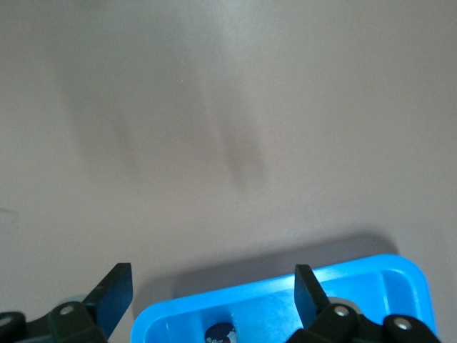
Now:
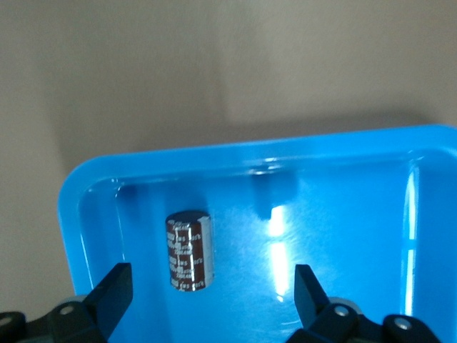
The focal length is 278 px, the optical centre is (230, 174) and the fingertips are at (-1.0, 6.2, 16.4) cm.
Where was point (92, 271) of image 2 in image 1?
out of view
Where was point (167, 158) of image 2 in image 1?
[202, 301]
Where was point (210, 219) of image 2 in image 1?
[235, 330]
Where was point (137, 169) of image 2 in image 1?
[182, 310]
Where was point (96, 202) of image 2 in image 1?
[156, 333]
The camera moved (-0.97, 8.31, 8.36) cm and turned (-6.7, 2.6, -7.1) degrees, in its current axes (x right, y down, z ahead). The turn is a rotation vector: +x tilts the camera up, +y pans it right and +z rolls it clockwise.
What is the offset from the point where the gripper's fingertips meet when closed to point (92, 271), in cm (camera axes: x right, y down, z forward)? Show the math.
In image 1: out of view, so can't triangulate
Estimated depth ≈ 17.7 cm
Right of the camera ≈ -8.9 cm
Down from the camera ≈ 6.3 cm
From the fingertips = (right, down, depth) - fingertips = (-8.9, 6.3, 17.7) - (-1.0, 6.2, 16.4) = (-7.9, 0.1, 1.3) cm
Between the fingers? no
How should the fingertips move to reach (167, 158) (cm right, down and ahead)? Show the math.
In image 1: (202, 301)
Lens distortion: small
Without the rotation = (202, 301) rotated by (6.7, -2.6, 7.1) degrees = (178, 259)
Shift in y = 259 - 158 = 101 px
Pixels from centre = 259 - 174 = 85 px
Depth = (focal length × move down - pixels from centre × move ahead) / shift = (278 × 8.31 - 85 × 8.36) / 101 = (2310.18 - 710.6) / 101 = 1599.58 / 101 = 15.8 cm
Right of the camera = (x - centre x) × depth / focal length = (167 - 230) × 15.8 / 278 = -3.6 cm
Down from the camera = (y - centre y) × depth / focal length = (158 - 174) × 15.8 / 278 = -0.9 cm
From the fingertips = (right, down, depth) - fingertips = (-3.6, -0.9, 15.8) - (-1.0, 6.2, 16.4) = (-2.6, -7.1, -0.6) cm
Between the fingers? no
